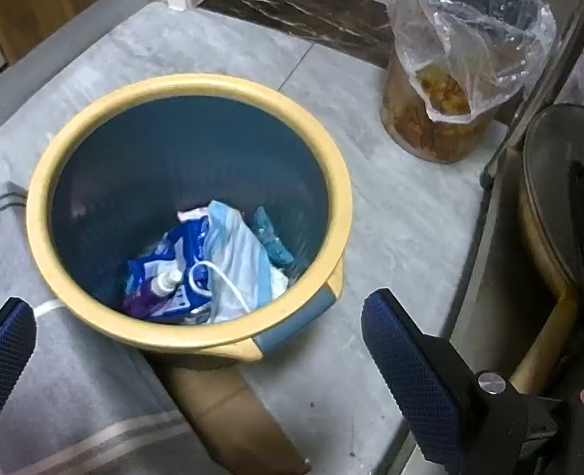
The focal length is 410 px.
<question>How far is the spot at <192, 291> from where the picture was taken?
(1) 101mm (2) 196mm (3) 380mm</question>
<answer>3</answer>
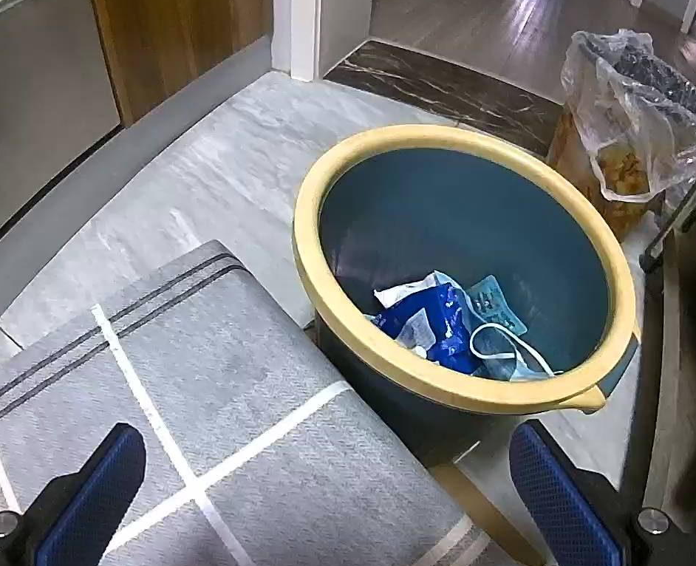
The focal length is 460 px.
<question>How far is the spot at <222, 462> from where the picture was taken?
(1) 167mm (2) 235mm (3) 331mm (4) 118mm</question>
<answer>2</answer>
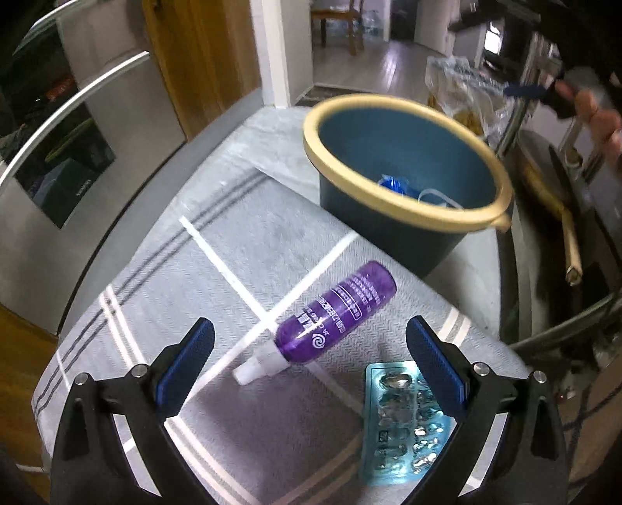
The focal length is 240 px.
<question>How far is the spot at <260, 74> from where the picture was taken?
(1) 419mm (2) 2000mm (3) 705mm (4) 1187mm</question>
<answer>3</answer>
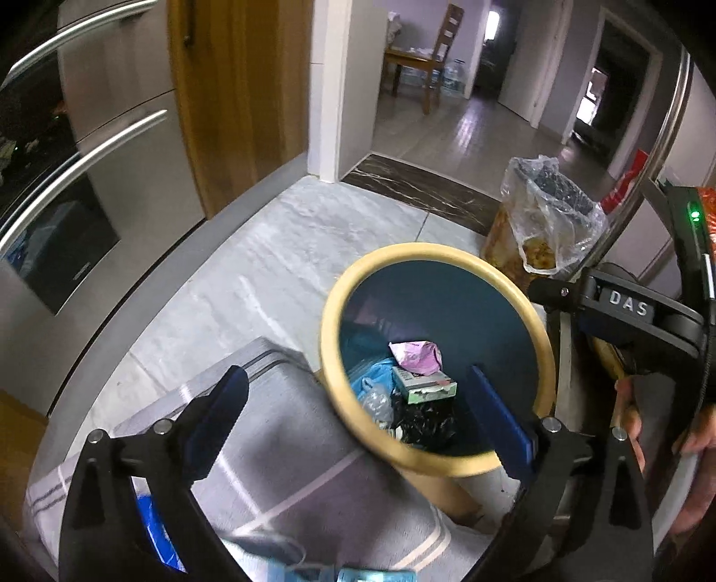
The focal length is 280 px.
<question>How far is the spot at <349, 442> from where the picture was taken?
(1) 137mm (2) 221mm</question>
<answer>2</answer>
